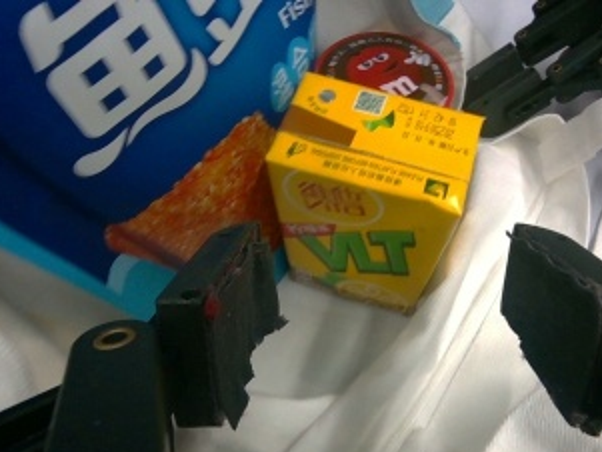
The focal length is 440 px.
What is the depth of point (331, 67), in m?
0.197
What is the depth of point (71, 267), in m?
0.120
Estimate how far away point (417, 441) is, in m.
0.149
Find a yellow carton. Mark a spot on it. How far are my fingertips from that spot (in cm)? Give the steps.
Where the fingertips would meet: at (384, 248), depth: about 11.2 cm
Yellow carton: at (371, 159), depth: about 13.7 cm
Forward = object depth - fingertip depth = 13.7 - 11.2 = 2.5 cm
Right of the fingertips: about -0.2 cm
Down from the fingertips: about -2.8 cm
Straight-line distance = sqrt(forward^2 + right^2 + down^2) = sqrt(2.5^2 + (-0.2)^2 + (-2.8)^2) = 3.8 cm
